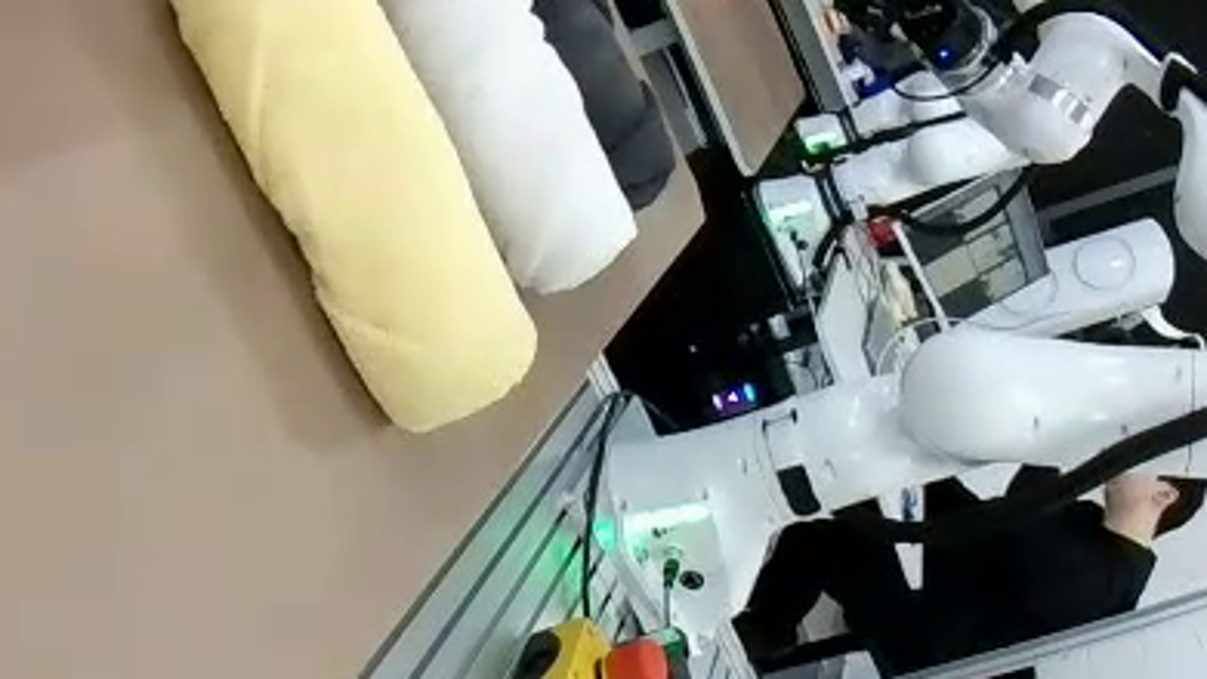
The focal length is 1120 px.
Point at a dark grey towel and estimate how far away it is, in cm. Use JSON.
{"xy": [569, 1], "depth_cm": 71.2}
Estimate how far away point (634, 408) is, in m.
1.124
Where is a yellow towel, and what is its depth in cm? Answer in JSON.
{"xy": [344, 140], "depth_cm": 42.1}
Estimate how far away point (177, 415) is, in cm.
37.0
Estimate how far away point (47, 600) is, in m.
0.298
